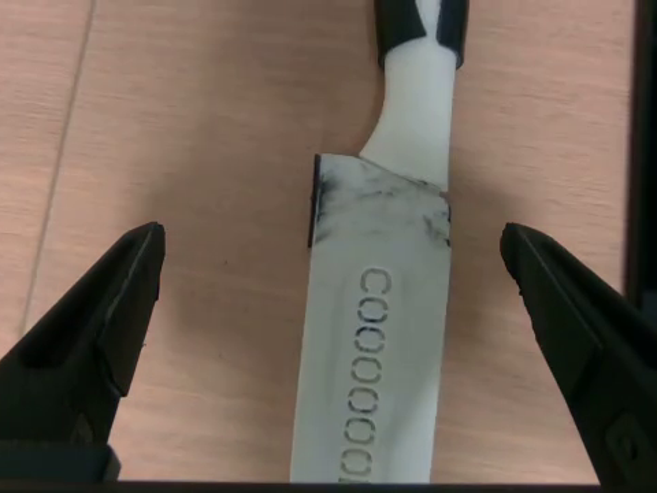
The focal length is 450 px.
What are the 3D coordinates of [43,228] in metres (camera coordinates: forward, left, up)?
(0.151, 0.100, 0.006)

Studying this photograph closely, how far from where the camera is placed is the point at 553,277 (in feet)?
0.342

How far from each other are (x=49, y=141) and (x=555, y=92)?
0.592 feet

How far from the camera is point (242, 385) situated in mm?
149

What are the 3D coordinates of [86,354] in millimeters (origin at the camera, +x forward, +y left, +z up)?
(79, 44, -20)

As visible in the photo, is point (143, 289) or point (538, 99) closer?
point (143, 289)

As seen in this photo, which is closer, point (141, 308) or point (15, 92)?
point (141, 308)

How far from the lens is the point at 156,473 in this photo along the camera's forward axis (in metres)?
0.144

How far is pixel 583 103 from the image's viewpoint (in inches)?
6.43

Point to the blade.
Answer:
[381,341]

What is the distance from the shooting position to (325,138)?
15.8 centimetres

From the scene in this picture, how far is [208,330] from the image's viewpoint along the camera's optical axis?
0.491 ft

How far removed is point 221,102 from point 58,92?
0.059 m

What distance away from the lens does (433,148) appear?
14.2cm

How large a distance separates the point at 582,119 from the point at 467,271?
69mm

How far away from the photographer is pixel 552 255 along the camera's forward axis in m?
0.111

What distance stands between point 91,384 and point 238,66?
120 mm
